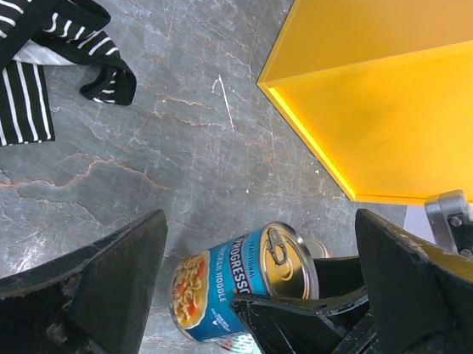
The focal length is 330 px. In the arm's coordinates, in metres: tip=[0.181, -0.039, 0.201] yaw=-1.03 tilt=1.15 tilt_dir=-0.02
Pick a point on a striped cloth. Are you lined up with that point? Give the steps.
Striped cloth: pixel (42, 22)
Where the gripper would land if lowered vertically: (79, 197)
Gap right in the picture ≈ -0.041 m
Gap up in the picture ≈ 0.119 m
Picture right, in the arm's axes = (cos(yaw), sin(yaw)) = (cos(-1.03), sin(-1.03)) = (0.515, -0.857)
Picture up, in the arm's axes = (-sin(yaw), cos(yaw)) = (0.857, 0.515)
Move = gap right × picture right + gap up × picture up = -0.041 × (0.515, -0.857) + 0.119 × (0.857, 0.515) = (0.081, 0.096) m
Goal = tip + move = (0.181, -0.039) + (0.081, 0.096) = (0.262, 0.057) m
Length of the move = √(0.081² + 0.096²) = 0.126 m
Lined up (within 0.02 m)? 0.126 ≥ 0.02, so no
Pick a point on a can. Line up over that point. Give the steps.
Can: pixel (267, 261)
Where the gripper would land if lowered vertically: (79, 197)
Gap right in the picture ≈ 0.087 m
Gap up in the picture ≈ -0.050 m
Picture right, in the arm's axes = (cos(yaw), sin(yaw)) = (cos(-1.03), sin(-1.03)) = (0.515, -0.857)
Picture up, in the arm's axes = (-sin(yaw), cos(yaw)) = (0.857, 0.515)
Move = gap right × picture right + gap up × picture up = 0.087 × (0.515, -0.857) + (-0.050) × (0.857, 0.515) = (0.002, -0.100) m
Goal = tip + move = (0.181, -0.039) + (0.002, -0.100) = (0.183, -0.139) m
Length of the move = √(0.002² + (-0.100)²) = 0.100 m
Lined up before moving (within 0.02 m)? 0.100 ≥ 0.02, so no
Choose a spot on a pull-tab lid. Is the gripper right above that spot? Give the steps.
Pull-tab lid: pixel (288, 268)
Where the gripper would land if lowered vertically: (79, 197)
Gap right in the picture ≈ 0.112 m
Gap up in the picture ≈ -0.060 m
Picture right, in the arm's axes = (cos(yaw), sin(yaw)) = (cos(-1.03), sin(-1.03)) = (0.515, -0.857)
Picture up, in the arm's axes = (-sin(yaw), cos(yaw)) = (0.857, 0.515)
Move = gap right × picture right + gap up × picture up = 0.112 × (0.515, -0.857) + (-0.060) × (0.857, 0.515) = (0.006, -0.127) m
Goal = tip + move = (0.181, -0.039) + (0.006, -0.127) = (0.187, -0.166) m
Length of the move = √(0.006² + (-0.127)²) = 0.127 m
Lined up (within 0.02 m)? 0.127 ≥ 0.02, so no
